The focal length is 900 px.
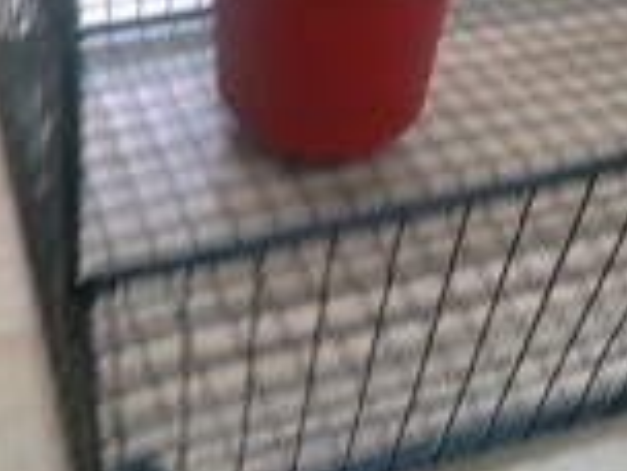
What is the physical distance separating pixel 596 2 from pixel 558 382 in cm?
20.2

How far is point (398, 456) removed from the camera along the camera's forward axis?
0.238 meters

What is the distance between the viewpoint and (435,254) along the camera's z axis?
284 millimetres

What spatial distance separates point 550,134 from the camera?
32.9 cm

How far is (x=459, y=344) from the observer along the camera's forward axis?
0.864 feet

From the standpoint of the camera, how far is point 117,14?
1.183ft

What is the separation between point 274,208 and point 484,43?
13.0 centimetres

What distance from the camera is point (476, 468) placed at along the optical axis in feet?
0.799

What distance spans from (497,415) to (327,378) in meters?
0.044

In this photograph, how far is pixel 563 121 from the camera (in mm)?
335

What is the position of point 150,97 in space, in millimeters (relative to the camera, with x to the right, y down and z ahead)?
(-60, -51, 321)

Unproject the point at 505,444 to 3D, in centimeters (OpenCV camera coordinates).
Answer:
(4.8, 5.3, 24.8)

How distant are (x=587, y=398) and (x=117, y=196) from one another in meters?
0.150

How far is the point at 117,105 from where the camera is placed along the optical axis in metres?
0.315

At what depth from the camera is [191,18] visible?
356 millimetres

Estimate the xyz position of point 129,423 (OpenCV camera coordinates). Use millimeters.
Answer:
(-49, 49, 235)
